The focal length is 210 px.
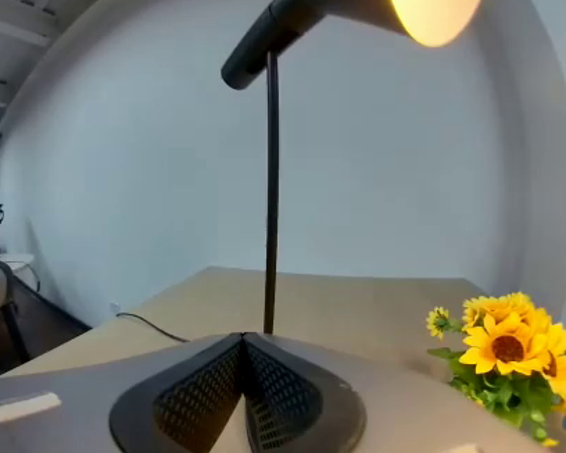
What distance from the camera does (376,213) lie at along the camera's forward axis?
0.683m

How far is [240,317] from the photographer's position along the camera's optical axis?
1.461 feet

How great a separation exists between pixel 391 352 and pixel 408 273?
42.8 centimetres

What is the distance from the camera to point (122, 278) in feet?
3.114

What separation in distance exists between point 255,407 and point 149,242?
1009 mm

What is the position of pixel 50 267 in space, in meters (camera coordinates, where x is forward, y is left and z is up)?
(1.189, 2.110, -0.377)

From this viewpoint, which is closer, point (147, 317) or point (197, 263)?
point (147, 317)

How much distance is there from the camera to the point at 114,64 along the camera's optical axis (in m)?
0.786

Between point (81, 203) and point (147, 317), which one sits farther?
point (81, 203)

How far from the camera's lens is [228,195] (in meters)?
0.767

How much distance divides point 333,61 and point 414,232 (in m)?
0.641

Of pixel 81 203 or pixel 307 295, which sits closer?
pixel 307 295

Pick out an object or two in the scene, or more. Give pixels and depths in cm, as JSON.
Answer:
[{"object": "pole", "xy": [272, 199], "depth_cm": 20.7}]

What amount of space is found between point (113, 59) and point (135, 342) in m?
1.489

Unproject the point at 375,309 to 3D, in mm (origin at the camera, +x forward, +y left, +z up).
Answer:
(488, -231, -198)

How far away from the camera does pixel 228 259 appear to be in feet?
2.619

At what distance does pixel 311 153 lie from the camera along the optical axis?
0.697 meters

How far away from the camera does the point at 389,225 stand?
0.680 m
